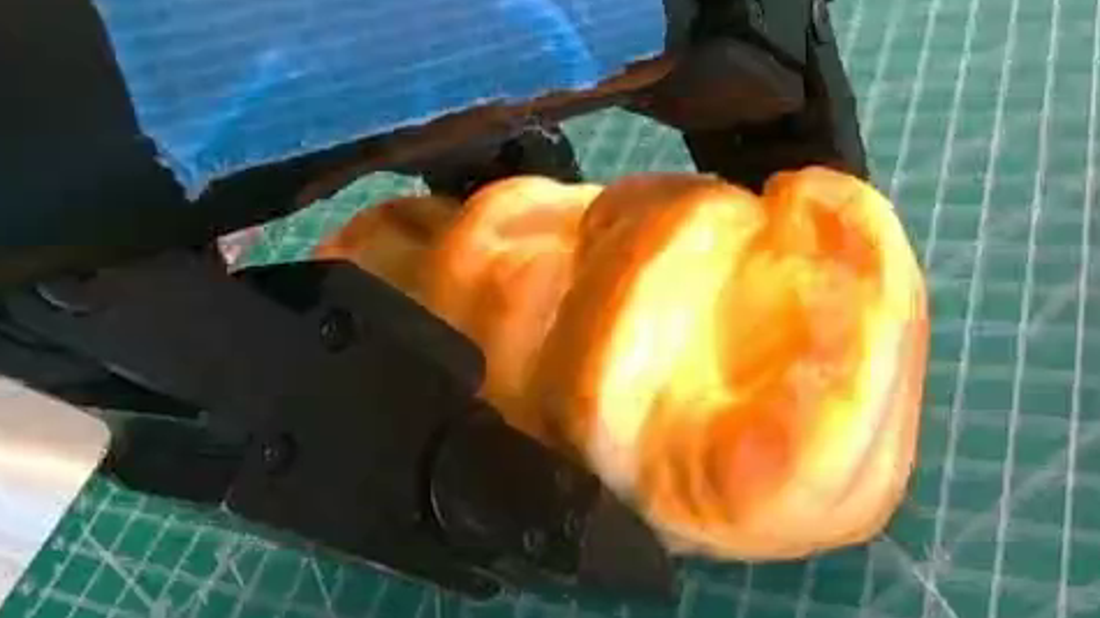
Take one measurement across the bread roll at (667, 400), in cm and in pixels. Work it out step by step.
Physical span ≈ 5.1 cm
Edges: (658, 176), (673, 548)
Span in pixels = √((673 − 658)² + (548 − 176)²) = 372 px
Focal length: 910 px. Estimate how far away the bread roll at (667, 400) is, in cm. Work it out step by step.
Distance from the camera = focal length × physical span / span in pixels = 910 × 5.1 / 372 = 12.5 cm
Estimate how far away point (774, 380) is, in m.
0.121
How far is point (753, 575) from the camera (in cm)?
15.5
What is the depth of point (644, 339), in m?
0.123
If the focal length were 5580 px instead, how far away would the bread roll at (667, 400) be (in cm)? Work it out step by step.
Distance from the camera = focal length × physical span / span in pixels = 5580 × 5.1 / 372 = 76.5 cm
